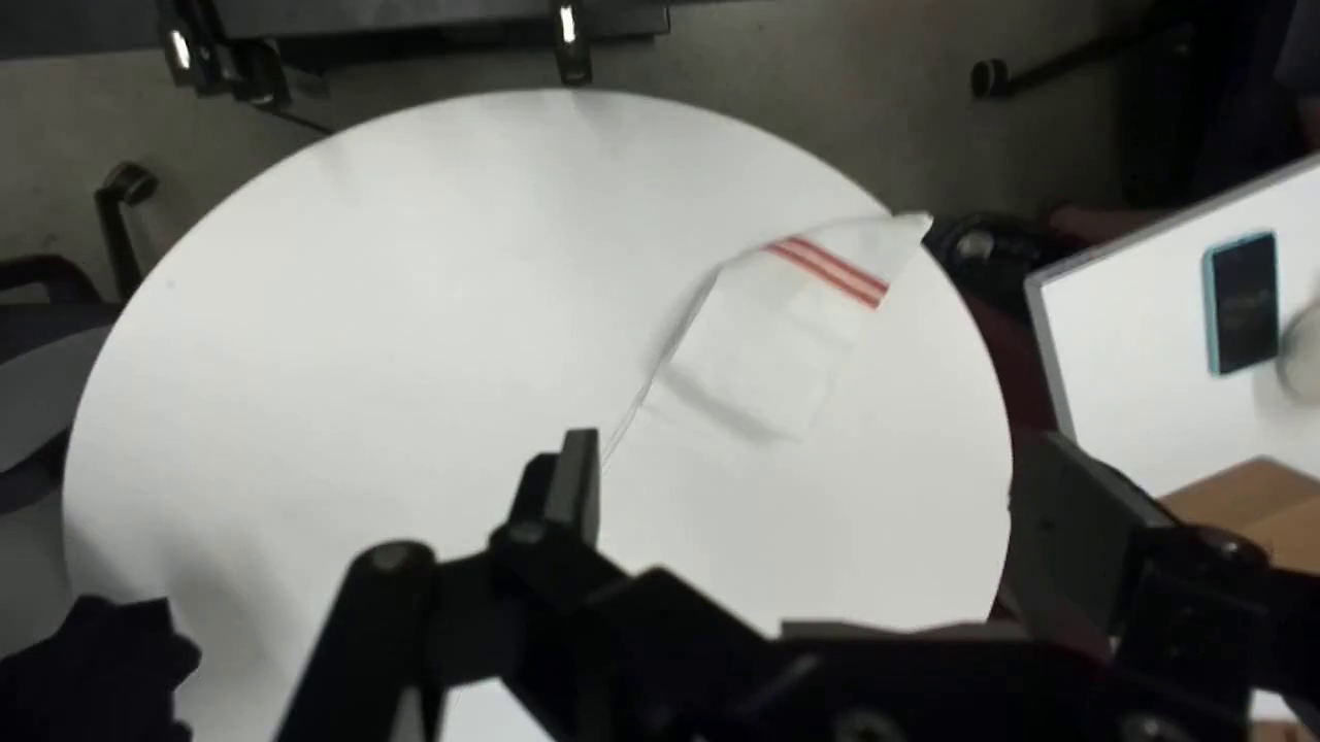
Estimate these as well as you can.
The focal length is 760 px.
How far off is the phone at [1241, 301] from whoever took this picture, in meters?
0.730 meters.

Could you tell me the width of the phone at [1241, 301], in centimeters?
It measures about 7.7 centimeters.

